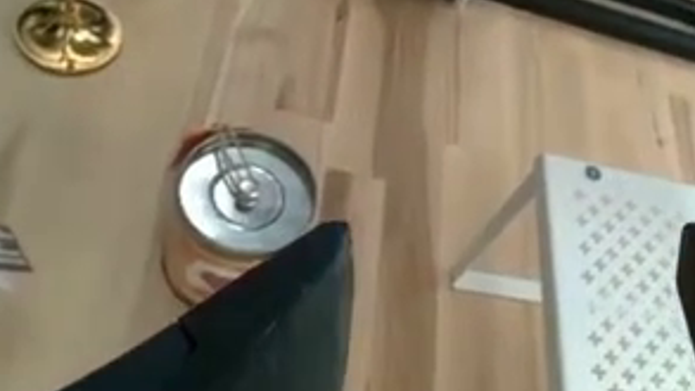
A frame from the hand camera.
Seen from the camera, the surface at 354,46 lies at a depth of 62 centimeters.
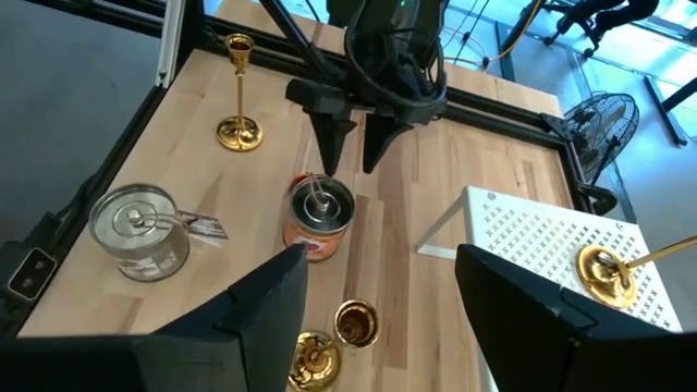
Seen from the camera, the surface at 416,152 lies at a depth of 61 centimeters.
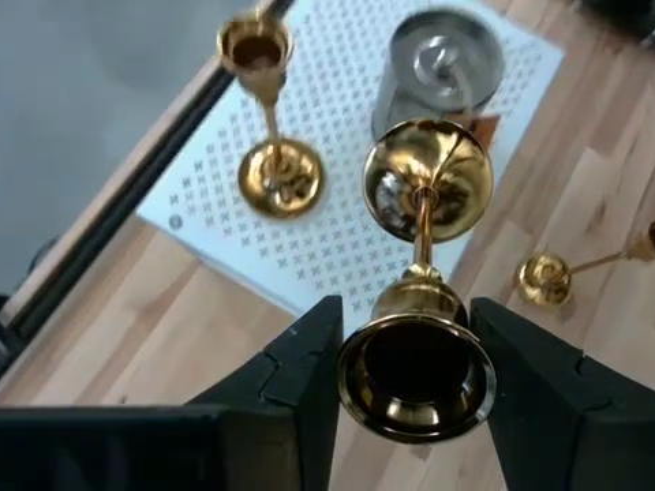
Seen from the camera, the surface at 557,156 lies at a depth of 53 centimeters.
